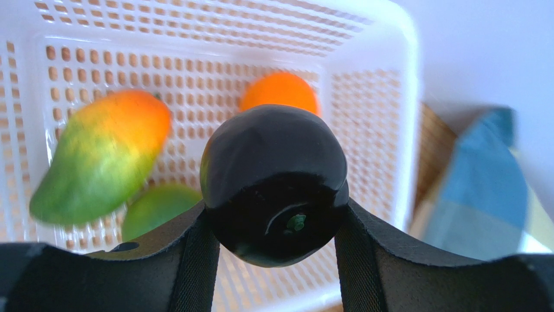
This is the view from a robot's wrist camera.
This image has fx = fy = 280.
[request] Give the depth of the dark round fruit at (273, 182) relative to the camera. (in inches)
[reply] It's about 3.8 inches away.
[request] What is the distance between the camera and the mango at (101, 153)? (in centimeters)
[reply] Depth: 20.0 centimeters.
